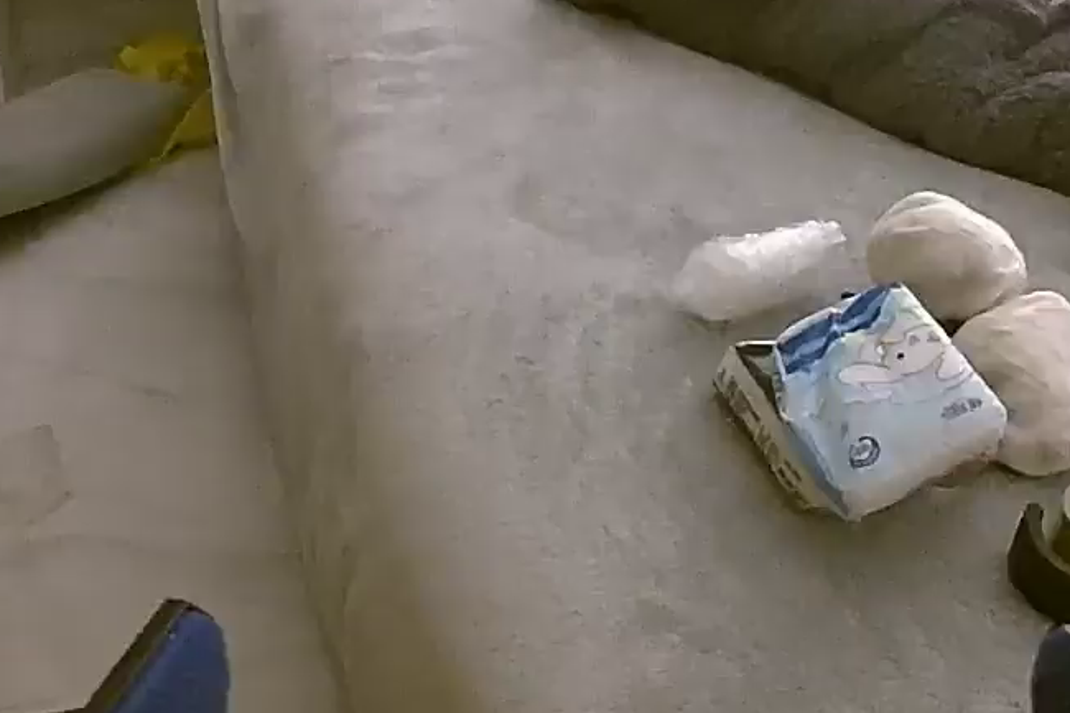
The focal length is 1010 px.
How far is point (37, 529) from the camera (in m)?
0.817
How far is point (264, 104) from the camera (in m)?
0.795
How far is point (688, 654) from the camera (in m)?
0.278
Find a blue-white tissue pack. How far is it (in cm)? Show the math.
Location: (863, 402)
Edge pixels: (761, 450), (961, 355)
Span in pixels = √((961 − 761)² + (450 − 355)²) = 221 px
Real span ≈ 7.2 cm
Depth = focal length × real span / span in pixels = 1010 × 7.2 / 221 = 32.9 cm
